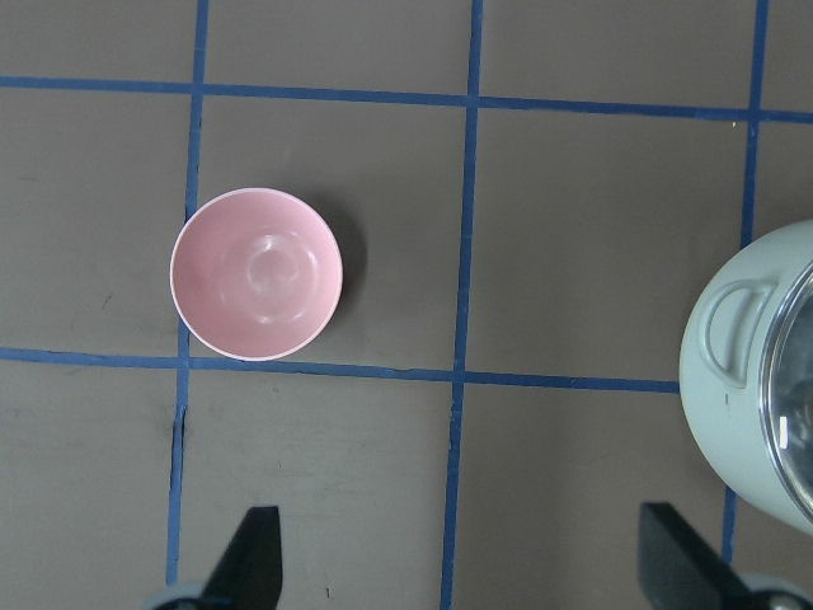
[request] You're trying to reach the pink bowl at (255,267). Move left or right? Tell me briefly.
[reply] Going by the photo, left.
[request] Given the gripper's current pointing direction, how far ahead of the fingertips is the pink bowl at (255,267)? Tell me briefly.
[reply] 355 millimeters or so.
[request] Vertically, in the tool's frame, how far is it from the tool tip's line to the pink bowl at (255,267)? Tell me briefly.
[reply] Should be 54 millimeters up.
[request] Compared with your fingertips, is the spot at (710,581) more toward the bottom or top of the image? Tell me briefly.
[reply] The spot at (710,581) is closer to the bottom edge than the fingertips.
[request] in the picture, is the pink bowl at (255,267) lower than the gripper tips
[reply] No.
